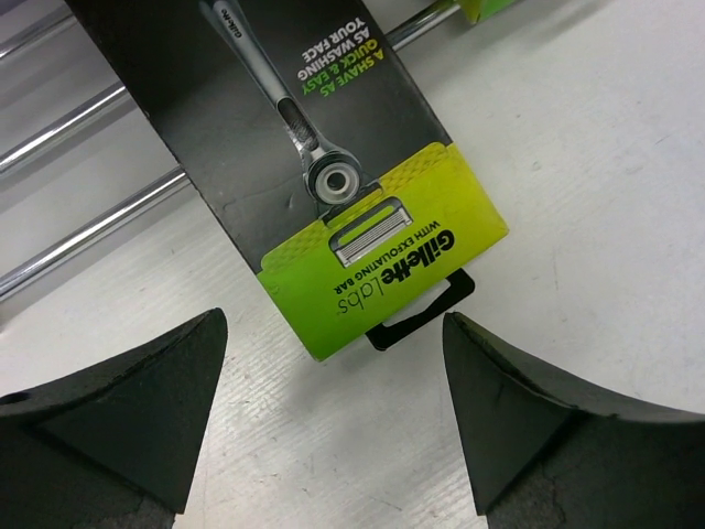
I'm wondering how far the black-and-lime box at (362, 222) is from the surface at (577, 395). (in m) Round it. Approx. 0.11 meters.
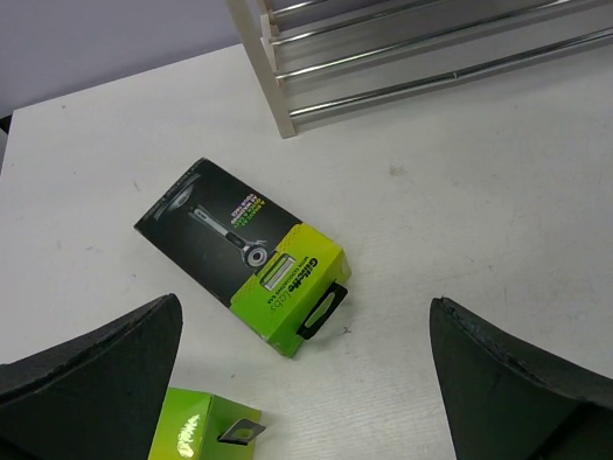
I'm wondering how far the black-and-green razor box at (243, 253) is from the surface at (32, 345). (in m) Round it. Approx. 0.25 meters.
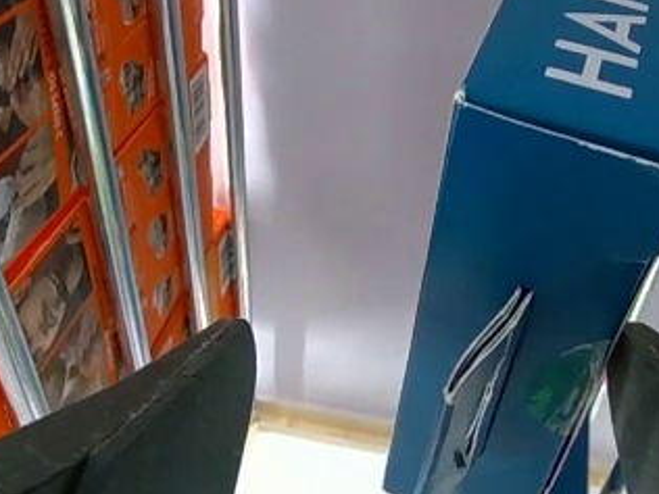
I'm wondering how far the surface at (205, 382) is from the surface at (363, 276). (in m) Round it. Approx. 0.32 meters.
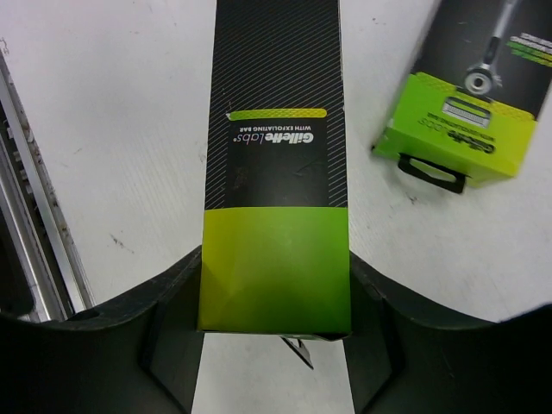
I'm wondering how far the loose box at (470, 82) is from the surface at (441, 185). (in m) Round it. Approx. 0.08 meters.
